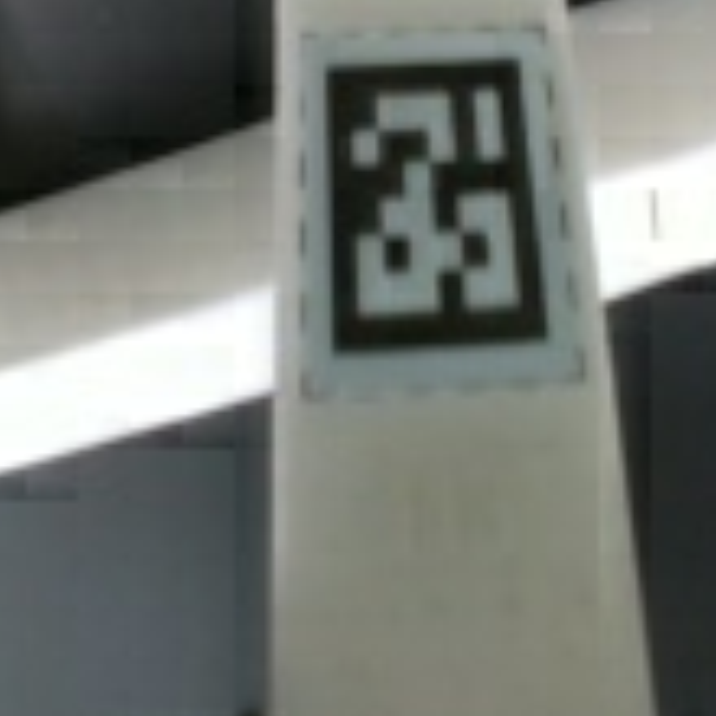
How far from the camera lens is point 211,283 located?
9.01 inches

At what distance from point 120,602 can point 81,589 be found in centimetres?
1.2

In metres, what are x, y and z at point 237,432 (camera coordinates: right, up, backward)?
(-0.034, -0.012, -0.297)

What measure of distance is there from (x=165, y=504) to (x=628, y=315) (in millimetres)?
140

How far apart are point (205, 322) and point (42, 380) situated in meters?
0.041

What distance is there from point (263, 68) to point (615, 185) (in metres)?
0.081

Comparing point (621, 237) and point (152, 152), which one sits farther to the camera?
point (152, 152)

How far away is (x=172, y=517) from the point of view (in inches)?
12.48

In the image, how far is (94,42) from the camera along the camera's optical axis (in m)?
0.233

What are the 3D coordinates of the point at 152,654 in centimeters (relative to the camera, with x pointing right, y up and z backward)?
(-6.9, -5.6, -35.4)

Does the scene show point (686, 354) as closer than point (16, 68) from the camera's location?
No

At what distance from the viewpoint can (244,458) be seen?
0.303 meters

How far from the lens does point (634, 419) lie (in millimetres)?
286

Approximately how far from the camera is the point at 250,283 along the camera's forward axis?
0.226 m

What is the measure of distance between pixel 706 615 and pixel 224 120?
187mm

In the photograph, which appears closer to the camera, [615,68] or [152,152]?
[615,68]

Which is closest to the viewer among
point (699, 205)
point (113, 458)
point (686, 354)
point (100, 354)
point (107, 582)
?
point (699, 205)

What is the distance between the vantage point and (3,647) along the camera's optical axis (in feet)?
1.169

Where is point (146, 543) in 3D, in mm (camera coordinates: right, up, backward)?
(-66, -32, -325)

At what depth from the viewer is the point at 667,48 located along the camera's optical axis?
0.688 feet

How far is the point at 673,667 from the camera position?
346 millimetres

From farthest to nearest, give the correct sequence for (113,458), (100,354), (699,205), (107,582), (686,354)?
1. (107,582)
2. (113,458)
3. (686,354)
4. (100,354)
5. (699,205)

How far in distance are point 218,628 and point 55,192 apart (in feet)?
0.394
